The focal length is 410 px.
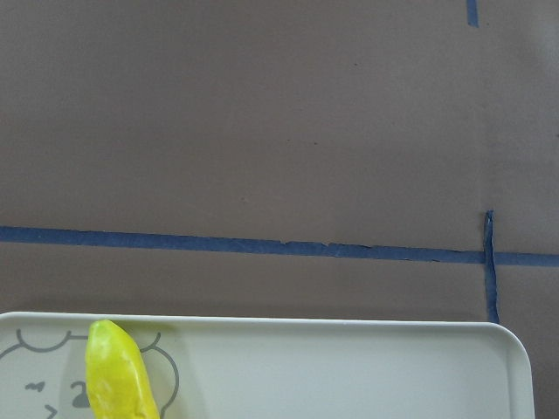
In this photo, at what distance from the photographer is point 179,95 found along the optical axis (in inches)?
11.87

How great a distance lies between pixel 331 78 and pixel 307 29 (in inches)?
1.80

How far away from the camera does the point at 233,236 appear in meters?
0.289

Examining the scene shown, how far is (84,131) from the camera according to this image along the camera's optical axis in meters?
0.284

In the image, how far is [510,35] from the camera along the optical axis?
1.207 feet

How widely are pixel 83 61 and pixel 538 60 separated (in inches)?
15.20

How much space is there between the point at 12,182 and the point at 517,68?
16.36 inches

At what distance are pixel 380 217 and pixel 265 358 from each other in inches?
5.27

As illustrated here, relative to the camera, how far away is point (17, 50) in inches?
11.28

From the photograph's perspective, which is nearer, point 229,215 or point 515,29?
point 229,215

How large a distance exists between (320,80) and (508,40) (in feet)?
0.613

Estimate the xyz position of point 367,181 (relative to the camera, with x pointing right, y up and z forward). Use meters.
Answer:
(0.068, 0.024, 0.315)

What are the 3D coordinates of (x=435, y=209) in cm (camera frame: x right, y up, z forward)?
(12.3, 0.1, 32.1)

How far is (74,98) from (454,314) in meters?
0.320

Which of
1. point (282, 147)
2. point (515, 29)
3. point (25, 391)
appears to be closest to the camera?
point (25, 391)

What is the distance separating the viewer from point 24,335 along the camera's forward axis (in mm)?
252

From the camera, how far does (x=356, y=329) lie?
28.8 centimetres

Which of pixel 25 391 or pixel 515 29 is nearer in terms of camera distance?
pixel 25 391

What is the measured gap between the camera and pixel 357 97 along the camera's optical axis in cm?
32.8

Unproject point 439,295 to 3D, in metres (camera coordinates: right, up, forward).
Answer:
(0.121, -0.063, 0.308)

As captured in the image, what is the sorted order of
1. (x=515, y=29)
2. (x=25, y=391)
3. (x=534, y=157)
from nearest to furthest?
(x=25, y=391) < (x=534, y=157) < (x=515, y=29)

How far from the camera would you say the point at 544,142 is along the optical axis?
0.352 m

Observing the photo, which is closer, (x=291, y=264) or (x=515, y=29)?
(x=291, y=264)
